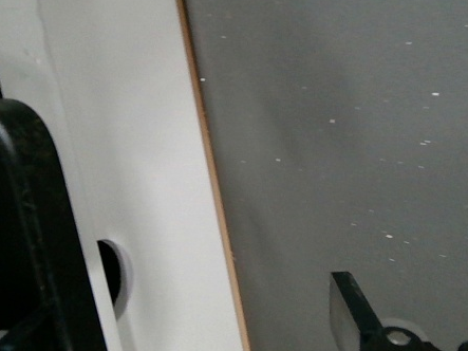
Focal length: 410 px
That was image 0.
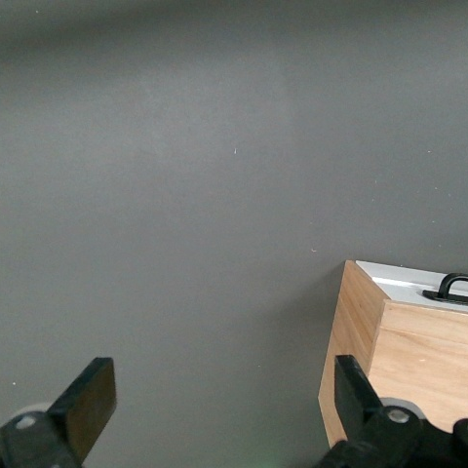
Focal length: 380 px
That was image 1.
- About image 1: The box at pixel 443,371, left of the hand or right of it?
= right
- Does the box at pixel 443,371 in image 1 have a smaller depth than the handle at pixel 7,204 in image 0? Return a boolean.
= false
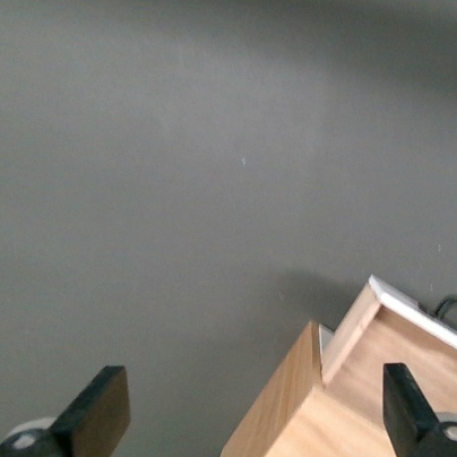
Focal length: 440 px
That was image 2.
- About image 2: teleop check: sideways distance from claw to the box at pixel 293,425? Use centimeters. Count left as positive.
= -1.8
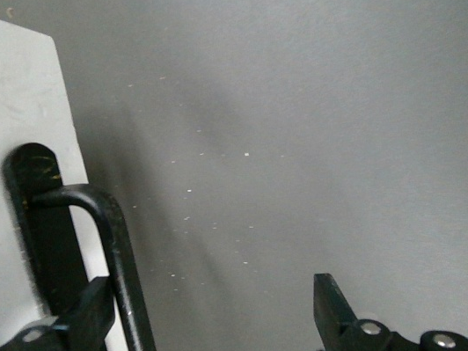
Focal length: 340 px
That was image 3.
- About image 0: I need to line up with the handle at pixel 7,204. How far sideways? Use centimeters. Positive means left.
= 6.0
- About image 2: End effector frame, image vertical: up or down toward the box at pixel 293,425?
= down
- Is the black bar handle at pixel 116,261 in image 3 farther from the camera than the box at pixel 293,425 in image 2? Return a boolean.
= false
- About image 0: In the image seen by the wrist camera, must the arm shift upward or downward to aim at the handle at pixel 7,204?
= up
